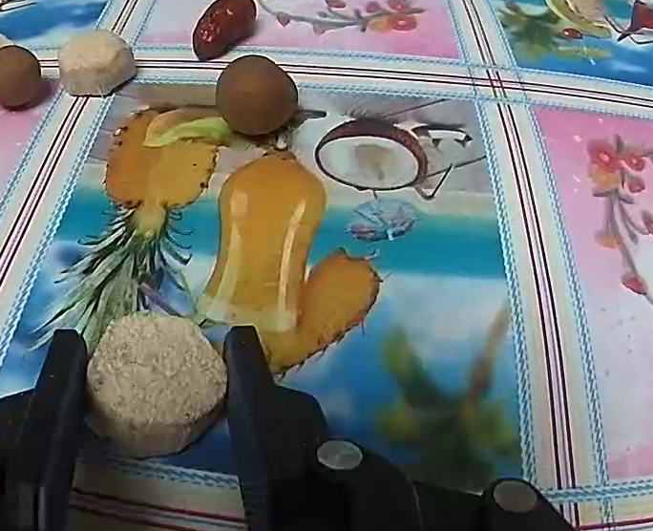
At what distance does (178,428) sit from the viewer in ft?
0.361

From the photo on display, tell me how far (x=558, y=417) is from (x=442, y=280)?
46mm

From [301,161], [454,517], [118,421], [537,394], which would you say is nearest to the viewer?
[454,517]

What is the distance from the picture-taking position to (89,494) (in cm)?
10.9

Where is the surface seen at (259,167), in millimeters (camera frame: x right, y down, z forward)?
(-19, -28, 168)

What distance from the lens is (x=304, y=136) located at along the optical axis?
17.7cm

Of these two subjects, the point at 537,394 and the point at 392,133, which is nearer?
the point at 537,394

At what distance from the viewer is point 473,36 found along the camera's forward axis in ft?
0.708

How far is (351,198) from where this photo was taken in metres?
0.163

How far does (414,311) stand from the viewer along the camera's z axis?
0.471 ft

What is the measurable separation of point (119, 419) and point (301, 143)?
0.331 ft

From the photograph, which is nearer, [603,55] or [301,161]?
[301,161]

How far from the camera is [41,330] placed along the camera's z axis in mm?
130

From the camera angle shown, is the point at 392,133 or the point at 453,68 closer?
the point at 392,133

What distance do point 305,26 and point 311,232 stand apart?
10.1 centimetres

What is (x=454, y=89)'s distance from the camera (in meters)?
0.195

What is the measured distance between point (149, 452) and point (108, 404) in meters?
0.014

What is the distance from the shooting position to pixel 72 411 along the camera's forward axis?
9.0 centimetres

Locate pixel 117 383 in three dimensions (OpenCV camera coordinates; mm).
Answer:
(-39, 24, 108)

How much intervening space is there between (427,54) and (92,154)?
0.411 ft

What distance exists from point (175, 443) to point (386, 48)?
0.518ft

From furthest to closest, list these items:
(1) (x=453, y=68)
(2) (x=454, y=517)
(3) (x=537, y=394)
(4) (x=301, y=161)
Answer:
1. (1) (x=453, y=68)
2. (4) (x=301, y=161)
3. (3) (x=537, y=394)
4. (2) (x=454, y=517)

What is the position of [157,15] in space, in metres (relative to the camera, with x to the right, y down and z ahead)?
(-0.065, -0.101, 0.215)
